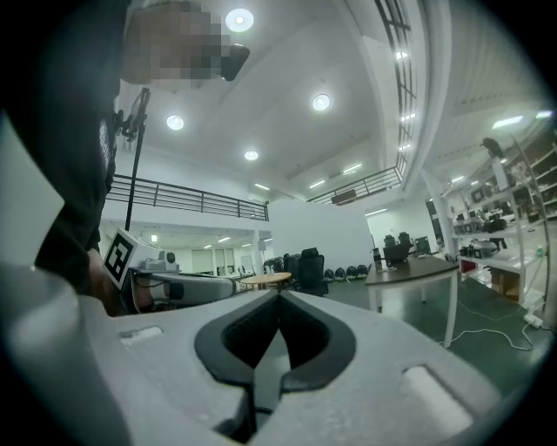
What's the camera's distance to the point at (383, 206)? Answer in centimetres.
495.5 cm
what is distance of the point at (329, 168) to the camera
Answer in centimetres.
715.3 cm
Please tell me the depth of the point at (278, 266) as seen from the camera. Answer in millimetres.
4541 mm
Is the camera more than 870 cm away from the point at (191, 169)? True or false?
False
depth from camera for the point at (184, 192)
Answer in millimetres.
3729 mm
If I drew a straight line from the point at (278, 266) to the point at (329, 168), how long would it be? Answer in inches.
245.2 in
